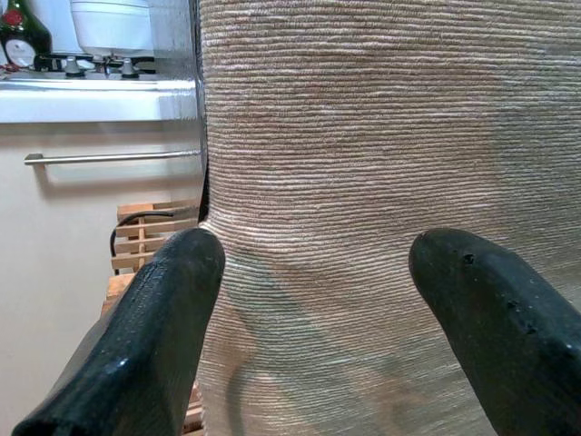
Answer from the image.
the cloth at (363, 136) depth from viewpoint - 10.5cm.
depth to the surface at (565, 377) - 5.5cm.
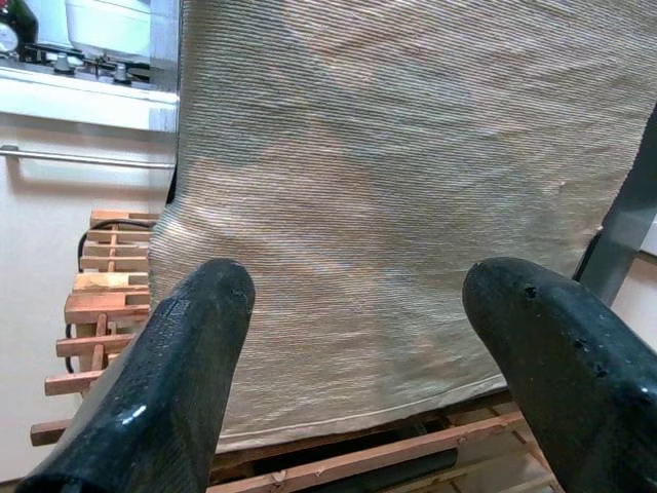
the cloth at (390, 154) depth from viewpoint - 21.1cm.
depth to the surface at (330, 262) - 22.1cm.
